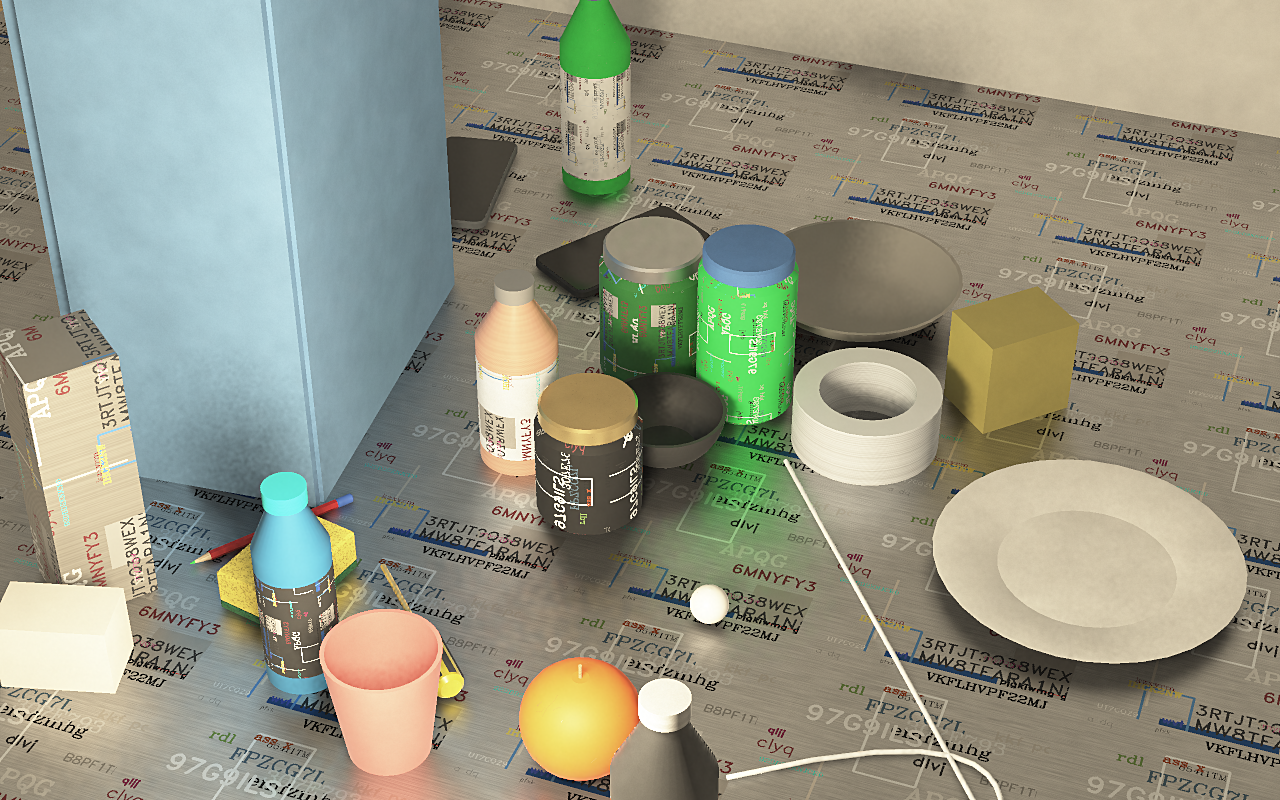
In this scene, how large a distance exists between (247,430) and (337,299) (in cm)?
11.9

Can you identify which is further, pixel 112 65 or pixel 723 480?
pixel 723 480

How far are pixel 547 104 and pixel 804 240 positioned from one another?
1.212ft

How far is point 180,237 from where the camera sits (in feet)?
5.159

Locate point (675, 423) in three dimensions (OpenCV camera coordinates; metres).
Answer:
(0.028, 0.019, 1.768)

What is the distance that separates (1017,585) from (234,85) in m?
0.656

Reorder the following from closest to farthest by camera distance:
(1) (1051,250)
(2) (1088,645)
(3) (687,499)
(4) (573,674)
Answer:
(4) (573,674) → (2) (1088,645) → (3) (687,499) → (1) (1051,250)

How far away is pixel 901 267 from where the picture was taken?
1938 millimetres

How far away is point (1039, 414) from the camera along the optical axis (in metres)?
1.785

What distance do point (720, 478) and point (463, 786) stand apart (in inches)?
14.49

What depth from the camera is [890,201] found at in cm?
204.7

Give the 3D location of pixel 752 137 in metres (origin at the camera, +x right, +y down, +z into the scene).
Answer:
(0.108, -0.252, 2.139)

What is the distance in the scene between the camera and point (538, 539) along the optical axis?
166.4 centimetres

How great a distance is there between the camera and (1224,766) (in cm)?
148.0

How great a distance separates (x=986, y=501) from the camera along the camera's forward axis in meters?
1.681

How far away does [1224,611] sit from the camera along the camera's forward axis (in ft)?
5.185

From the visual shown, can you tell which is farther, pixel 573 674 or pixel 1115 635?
pixel 1115 635

